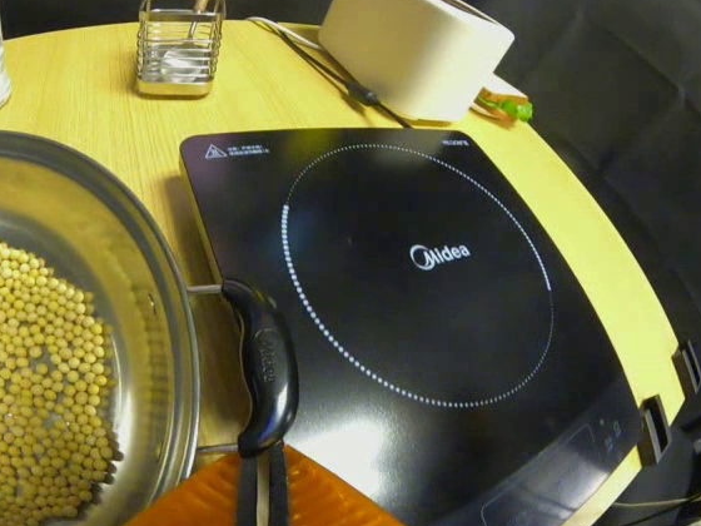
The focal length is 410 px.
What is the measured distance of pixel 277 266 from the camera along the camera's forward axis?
19.4 cm

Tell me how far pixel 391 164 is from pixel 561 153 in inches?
28.41

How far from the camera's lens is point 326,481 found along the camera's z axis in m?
0.107

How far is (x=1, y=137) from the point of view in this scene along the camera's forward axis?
5.54 inches

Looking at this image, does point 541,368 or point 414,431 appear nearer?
point 414,431

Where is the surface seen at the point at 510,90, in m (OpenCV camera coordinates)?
(0.248, -0.278, 0.506)

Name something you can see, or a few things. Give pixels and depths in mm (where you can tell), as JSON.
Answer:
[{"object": "wooden worktop", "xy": [83, 99], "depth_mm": 284}, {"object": "wire holder", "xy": [180, 43]}, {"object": "toaster", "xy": [414, 36], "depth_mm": 332}, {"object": "black cooktop", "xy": [458, 187], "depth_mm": 286}]

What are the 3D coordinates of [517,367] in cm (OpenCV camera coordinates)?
(10.1, 6.7, 21.4)

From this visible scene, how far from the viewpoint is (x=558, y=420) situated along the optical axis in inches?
8.03

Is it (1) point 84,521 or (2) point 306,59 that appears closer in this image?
(1) point 84,521

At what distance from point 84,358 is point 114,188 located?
0.318 ft

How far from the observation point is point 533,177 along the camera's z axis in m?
0.462

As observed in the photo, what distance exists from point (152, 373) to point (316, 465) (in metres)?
0.088

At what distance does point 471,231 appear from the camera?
0.262 metres

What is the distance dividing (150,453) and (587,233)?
1.597 feet

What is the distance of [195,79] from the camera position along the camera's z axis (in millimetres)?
311

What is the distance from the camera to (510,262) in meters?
0.260

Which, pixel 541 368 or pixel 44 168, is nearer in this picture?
pixel 44 168
